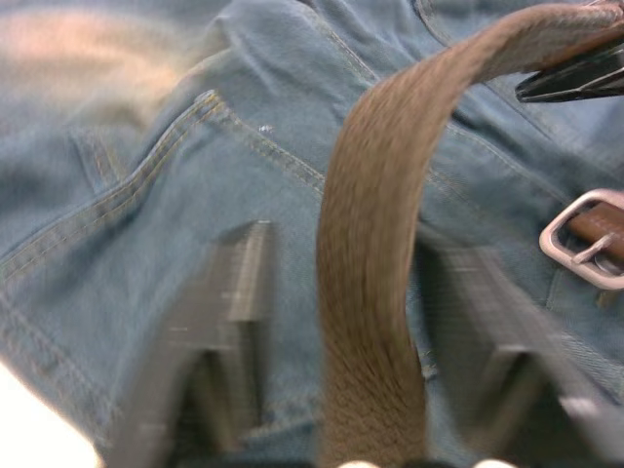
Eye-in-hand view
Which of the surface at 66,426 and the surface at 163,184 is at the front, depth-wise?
the surface at 66,426
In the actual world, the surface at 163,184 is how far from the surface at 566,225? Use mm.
218 millimeters
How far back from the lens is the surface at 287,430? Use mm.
154 millimeters
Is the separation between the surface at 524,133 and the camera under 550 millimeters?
yes
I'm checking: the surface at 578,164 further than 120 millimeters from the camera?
yes
